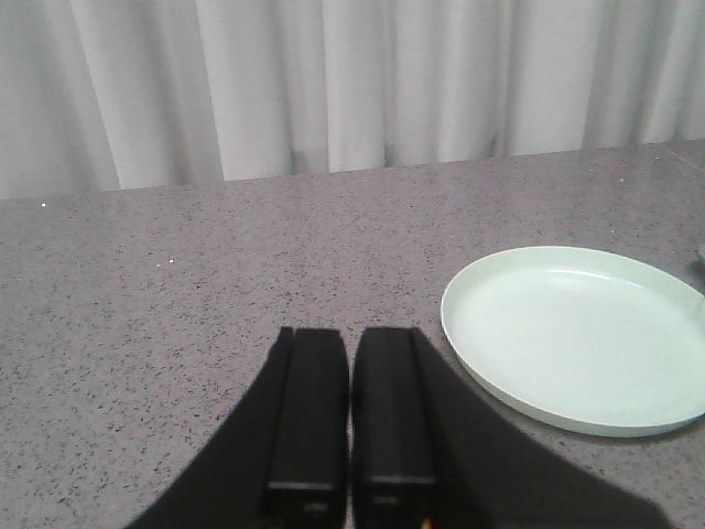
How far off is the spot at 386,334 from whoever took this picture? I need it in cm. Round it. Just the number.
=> 11
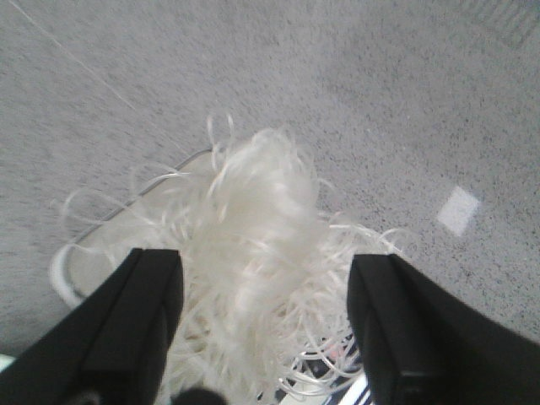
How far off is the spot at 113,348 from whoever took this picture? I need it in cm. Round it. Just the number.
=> 7
